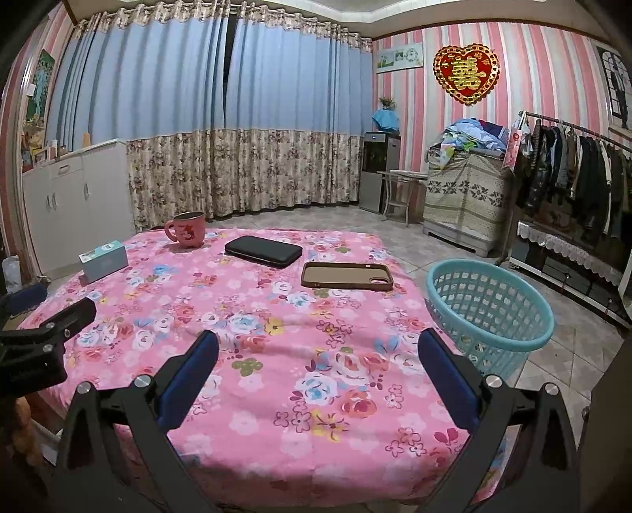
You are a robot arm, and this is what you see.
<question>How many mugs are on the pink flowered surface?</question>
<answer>There is one mug.</answer>
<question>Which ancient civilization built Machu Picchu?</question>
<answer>The Inca civilization built Machu Picchu.</answer>
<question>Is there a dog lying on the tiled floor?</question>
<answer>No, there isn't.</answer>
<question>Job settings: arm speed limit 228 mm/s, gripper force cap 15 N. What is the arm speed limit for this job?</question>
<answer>228 mm/s</answer>
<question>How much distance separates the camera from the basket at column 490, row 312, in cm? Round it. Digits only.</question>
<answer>41</answer>
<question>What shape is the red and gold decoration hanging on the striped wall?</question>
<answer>A heart</answer>
